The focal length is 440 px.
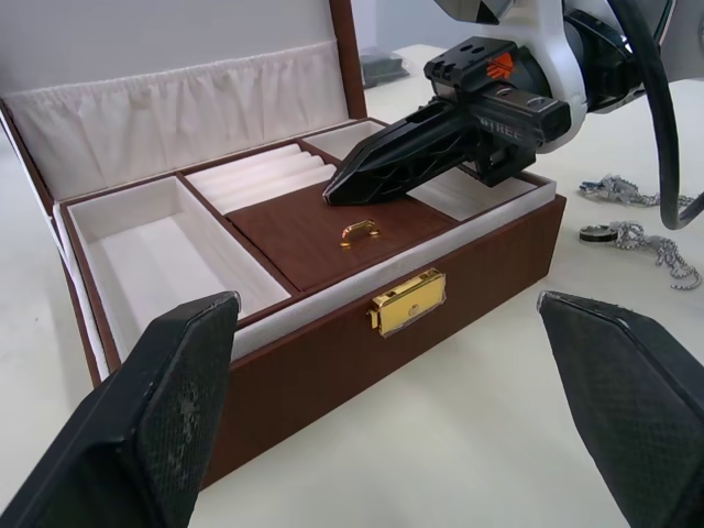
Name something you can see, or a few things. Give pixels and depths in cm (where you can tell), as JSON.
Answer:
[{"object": "chains", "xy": [631, 235]}, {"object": "tray", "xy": [340, 237], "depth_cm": 18.4}]

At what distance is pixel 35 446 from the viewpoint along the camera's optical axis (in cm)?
17.8

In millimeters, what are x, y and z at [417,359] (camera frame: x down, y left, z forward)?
(46, -30, 205)

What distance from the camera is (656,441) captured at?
63 millimetres

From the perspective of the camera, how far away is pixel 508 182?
0.228m

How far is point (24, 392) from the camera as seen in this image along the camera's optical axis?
0.666 feet

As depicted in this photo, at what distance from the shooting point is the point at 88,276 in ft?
0.554

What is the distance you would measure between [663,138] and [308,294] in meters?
0.154

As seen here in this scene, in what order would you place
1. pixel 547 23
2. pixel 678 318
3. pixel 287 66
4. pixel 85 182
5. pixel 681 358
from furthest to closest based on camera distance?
pixel 287 66
pixel 85 182
pixel 678 318
pixel 547 23
pixel 681 358

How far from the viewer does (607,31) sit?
0.181m

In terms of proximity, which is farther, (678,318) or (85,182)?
(85,182)

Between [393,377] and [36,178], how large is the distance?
0.725ft

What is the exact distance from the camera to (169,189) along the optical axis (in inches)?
10.04

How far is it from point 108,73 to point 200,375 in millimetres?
250

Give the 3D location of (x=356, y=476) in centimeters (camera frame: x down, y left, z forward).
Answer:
(8.0, -0.1, 16.0)

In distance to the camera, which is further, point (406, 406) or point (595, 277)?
point (595, 277)

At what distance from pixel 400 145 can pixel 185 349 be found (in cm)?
14.6

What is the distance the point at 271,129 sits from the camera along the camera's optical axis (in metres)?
0.313
